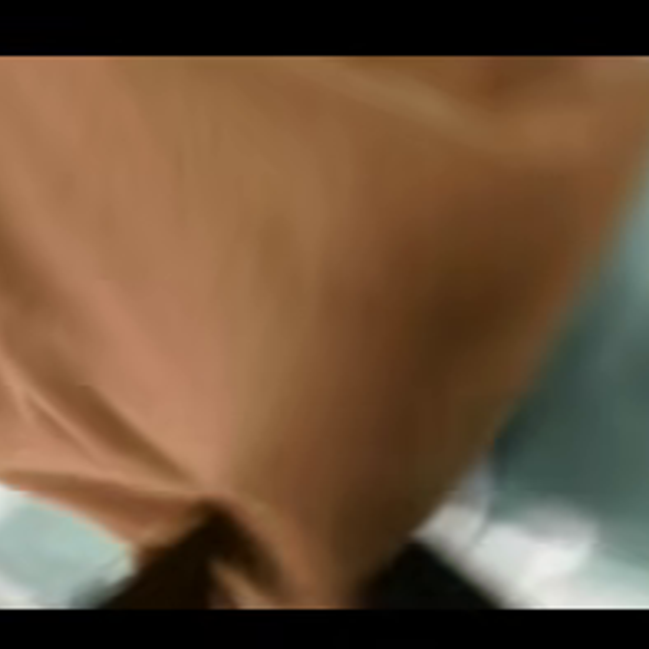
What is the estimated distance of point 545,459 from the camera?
0.440ft

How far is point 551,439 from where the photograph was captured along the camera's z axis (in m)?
0.131

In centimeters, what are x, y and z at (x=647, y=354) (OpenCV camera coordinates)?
(4.8, 0.4, 11.4)

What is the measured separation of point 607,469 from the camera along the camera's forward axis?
0.128 meters

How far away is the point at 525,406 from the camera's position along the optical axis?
0.430 ft

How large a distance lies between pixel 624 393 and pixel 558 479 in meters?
0.023

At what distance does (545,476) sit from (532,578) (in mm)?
30

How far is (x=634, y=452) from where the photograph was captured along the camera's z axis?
0.406 ft

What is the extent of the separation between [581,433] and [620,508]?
0.016m

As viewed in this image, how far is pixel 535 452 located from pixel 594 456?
0.010 meters

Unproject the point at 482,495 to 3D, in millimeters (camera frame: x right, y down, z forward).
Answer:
(31, 33, 147)

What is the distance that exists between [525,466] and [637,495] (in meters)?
0.019

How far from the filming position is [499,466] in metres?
0.140

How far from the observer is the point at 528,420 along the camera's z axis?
0.433ft

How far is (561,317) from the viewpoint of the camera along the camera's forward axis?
11.9 centimetres

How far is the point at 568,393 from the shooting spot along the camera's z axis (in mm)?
125

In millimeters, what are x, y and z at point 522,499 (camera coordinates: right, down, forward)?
(37, 33, 142)
